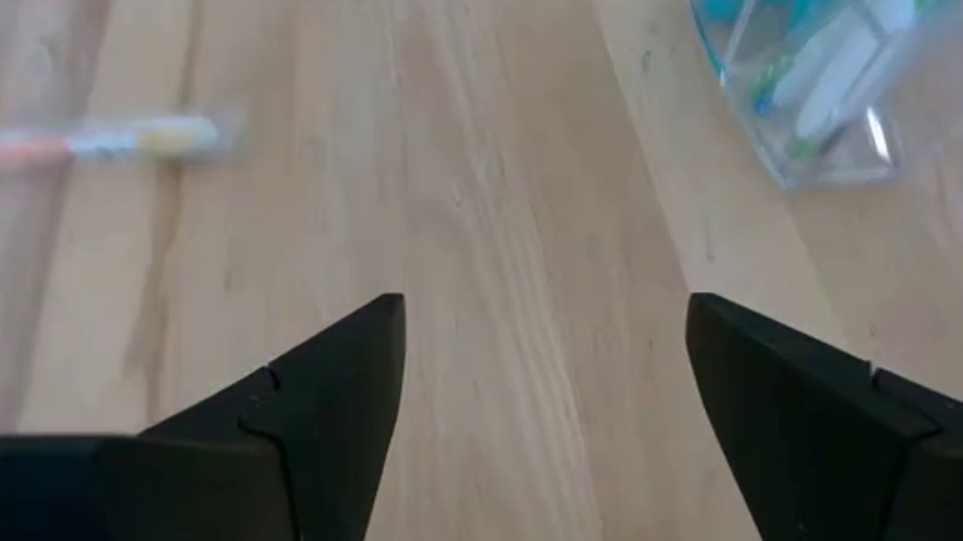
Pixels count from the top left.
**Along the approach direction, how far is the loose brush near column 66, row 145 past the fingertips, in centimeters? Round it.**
About 15cm.

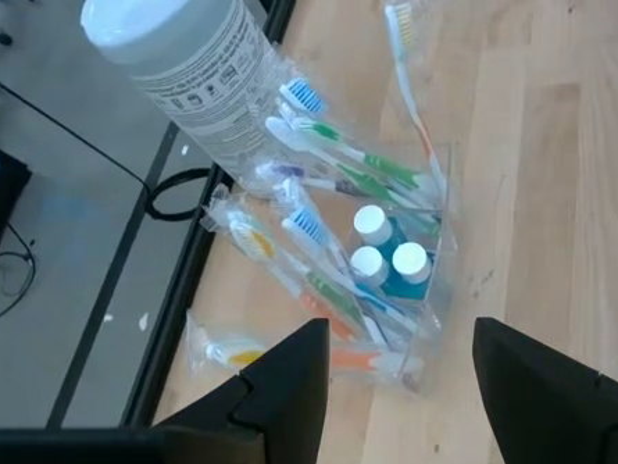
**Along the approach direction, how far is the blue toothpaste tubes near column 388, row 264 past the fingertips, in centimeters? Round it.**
About 19cm.

